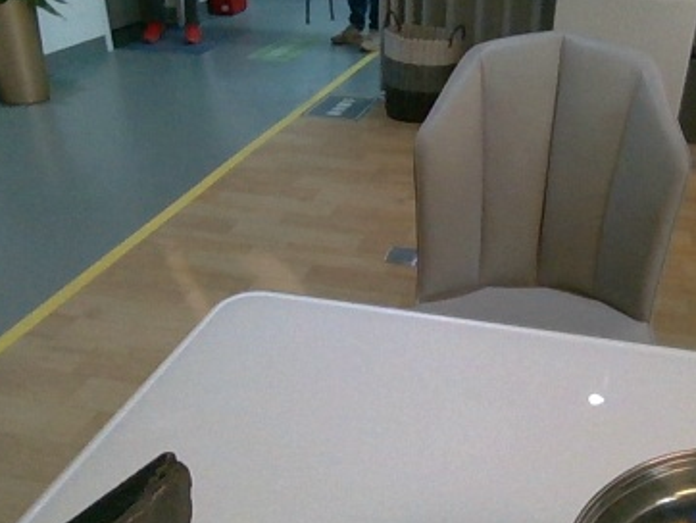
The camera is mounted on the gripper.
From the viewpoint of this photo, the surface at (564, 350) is 0.768 m away.
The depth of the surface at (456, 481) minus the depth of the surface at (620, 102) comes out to -0.683 m.
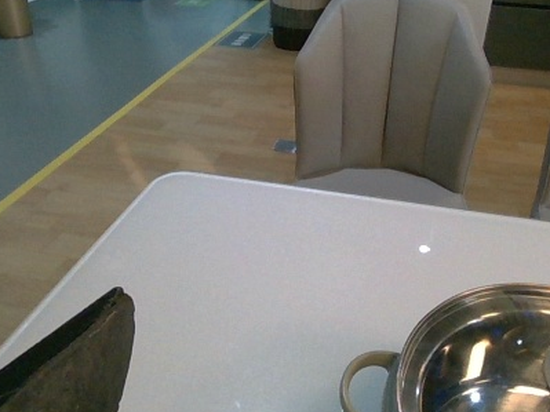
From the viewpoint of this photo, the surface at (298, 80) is 1.362 m away.
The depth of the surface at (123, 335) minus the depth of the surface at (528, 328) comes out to -0.324 m.
